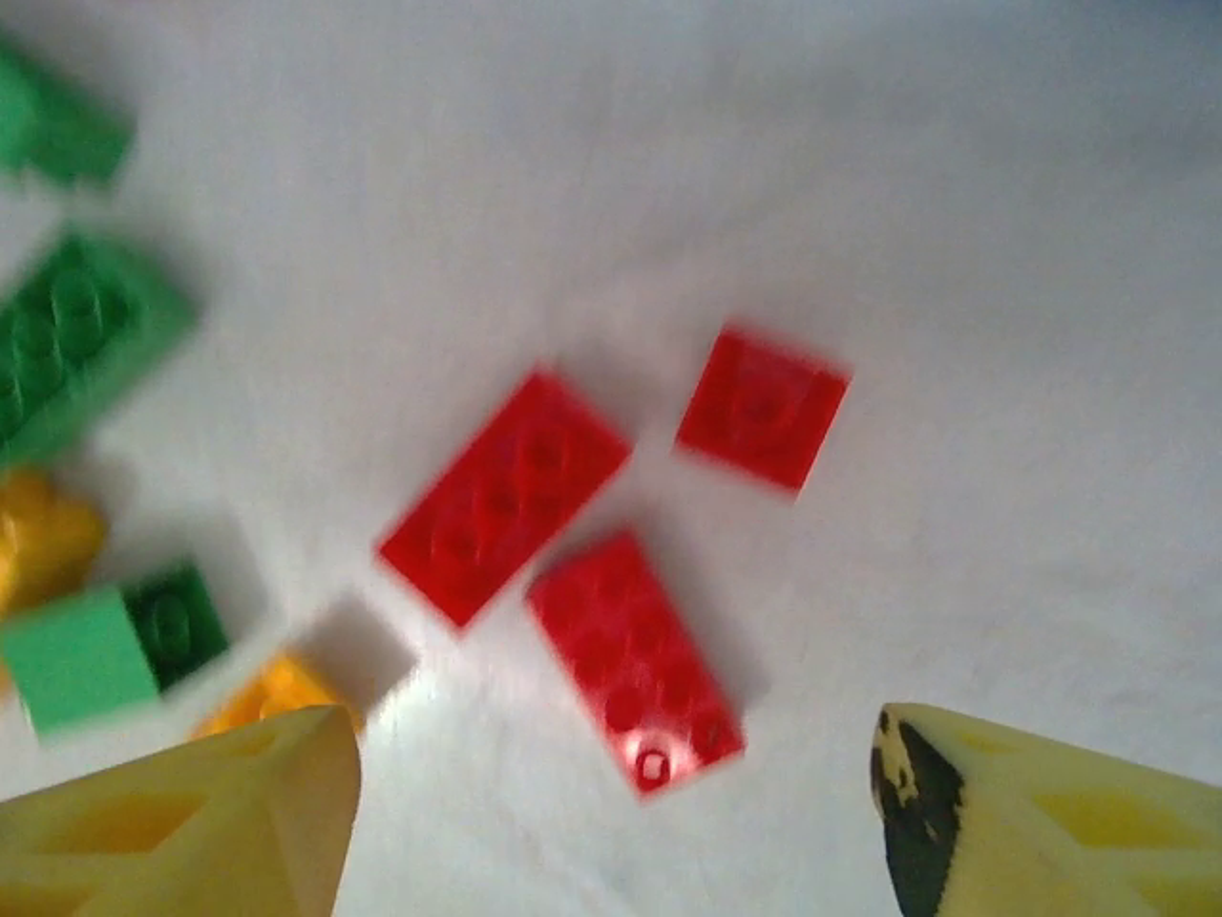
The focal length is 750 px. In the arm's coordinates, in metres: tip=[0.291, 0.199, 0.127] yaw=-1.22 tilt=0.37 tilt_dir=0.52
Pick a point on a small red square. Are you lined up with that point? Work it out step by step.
Small red square: pixel (760, 411)
Where the gripper would land: (637, 564)
Gap right in the image ≈ 0.029 m
Gap up in the image ≈ 0.039 m
Image right, in the arm's axes = (cos(yaw), sin(yaw)) = (cos(-1.22), sin(-1.22)) = (0.344, -0.939)
Image up, in the arm's axes = (-sin(yaw), cos(yaw)) = (0.939, 0.344)
Move = gap right × image right + gap up × image up = 0.029 × (0.344, -0.939) + 0.039 × (0.939, 0.344) = (0.047, -0.014) m
Target = tip + move = (0.291, 0.199) + (0.047, -0.014) = (0.338, 0.185) m
Distance to move = √(0.047² + (-0.014)²) = 0.049 m
Lined up (within 0.02 m)? 0.049 ≥ 0.02, so no
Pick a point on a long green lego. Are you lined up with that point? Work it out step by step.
Long green lego: pixel (96, 314)
Where the gripper would land: (637, 564)
Gap right in the image ≈ -0.136 m
Gap up in the image ≈ 0.065 m
Image right, in the arm's axes = (cos(yaw), sin(yaw)) = (cos(-1.22), sin(-1.22)) = (0.344, -0.939)
Image up, in the arm's axes = (-sin(yaw), cos(yaw)) = (0.939, 0.344)
Move = gap right × image right + gap up × image up = -0.136 × (0.344, -0.939) + 0.065 × (0.939, 0.344) = (0.014, 0.150) m
Target = tip + move = (0.291, 0.199) + (0.014, 0.150) = (0.305, 0.349) m
Distance to move = √(0.014² + 0.150²) = 0.151 m
Lined up (within 0.02 m)? 0.151 ≥ 0.02, so no
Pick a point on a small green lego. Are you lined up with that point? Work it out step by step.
Small green lego: pixel (90, 654)
Where the gripper would land: (637, 564)
Gap right in the image ≈ -0.141 m
Gap up in the image ≈ -0.022 m
Image right, in the arm's axes = (cos(yaw), sin(yaw)) = (cos(-1.22), sin(-1.22)) = (0.344, -0.939)
Image up, in the arm's axes = (-sin(yaw), cos(yaw)) = (0.939, 0.344)
Move = gap right × image right + gap up × image up = -0.141 × (0.344, -0.939) + (-0.022) × (0.939, 0.344) = (-0.069, 0.125) m
Target = tip + move = (0.291, 0.199) + (-0.069, 0.125) = (0.222, 0.324) m
Distance to move = √((-0.069)² + 0.125²) = 0.143 m
Lined up (within 0.02 m)? 0.143 ≥ 0.02, so no
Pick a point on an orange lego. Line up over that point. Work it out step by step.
Orange lego: pixel (287, 686)
Where the gripper would land: (637, 564)
Gap right in the image ≈ -0.093 m
Gap up in the image ≈ -0.033 m
Image right, in the arm's axes = (cos(yaw), sin(yaw)) = (cos(-1.22), sin(-1.22)) = (0.344, -0.939)
Image up, in the arm's axes = (-sin(yaw), cos(yaw)) = (0.939, 0.344)
Move = gap right × image right + gap up × image up = -0.093 × (0.344, -0.939) + (-0.033) × (0.939, 0.344) = (-0.063, 0.076) m
Target = tip + move = (0.291, 0.199) + (-0.063, 0.076) = (0.228, 0.275) m
Distance to move = √((-0.063)² + 0.076²) = 0.099 m
Lined up to begin with (within 0.02 m)? 0.099 ≥ 0.02, so no
